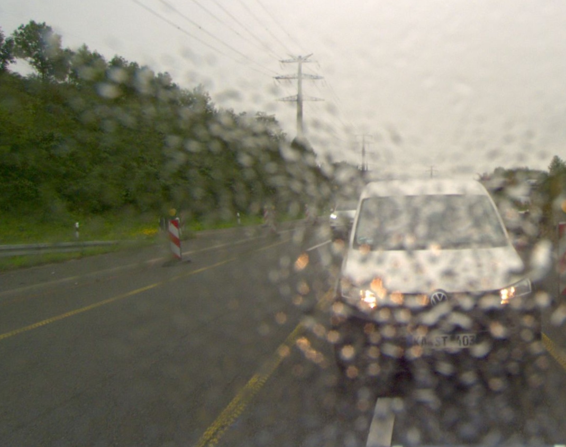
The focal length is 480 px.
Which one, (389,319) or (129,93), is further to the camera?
(129,93)

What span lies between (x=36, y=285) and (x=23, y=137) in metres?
22.3

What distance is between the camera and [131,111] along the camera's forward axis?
4743 centimetres

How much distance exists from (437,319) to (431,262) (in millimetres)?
755

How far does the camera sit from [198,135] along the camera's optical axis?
52764mm

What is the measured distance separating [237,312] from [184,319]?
29.8 inches

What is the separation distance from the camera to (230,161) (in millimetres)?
55518

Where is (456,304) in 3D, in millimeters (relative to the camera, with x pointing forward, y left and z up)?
(3497, -1342, -626)

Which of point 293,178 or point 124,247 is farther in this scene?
point 293,178

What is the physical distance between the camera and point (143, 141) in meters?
45.0

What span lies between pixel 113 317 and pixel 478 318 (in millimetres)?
6354

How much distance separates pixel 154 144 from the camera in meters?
45.2

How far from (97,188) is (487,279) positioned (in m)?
32.7

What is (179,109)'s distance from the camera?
6623 cm

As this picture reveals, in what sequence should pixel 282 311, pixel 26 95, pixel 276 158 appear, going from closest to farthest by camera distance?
1. pixel 282 311
2. pixel 26 95
3. pixel 276 158

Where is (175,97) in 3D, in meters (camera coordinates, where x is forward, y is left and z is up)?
(65.75, 12.49, 16.11)

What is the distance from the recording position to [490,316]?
3.41m

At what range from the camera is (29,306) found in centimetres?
986

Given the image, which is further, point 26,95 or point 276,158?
point 276,158

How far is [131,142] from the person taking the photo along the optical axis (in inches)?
1703

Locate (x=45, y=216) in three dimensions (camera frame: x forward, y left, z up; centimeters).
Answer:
(3137, 1271, 47)

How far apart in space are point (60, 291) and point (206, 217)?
99.7 ft

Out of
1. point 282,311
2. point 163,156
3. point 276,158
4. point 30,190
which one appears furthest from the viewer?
point 276,158
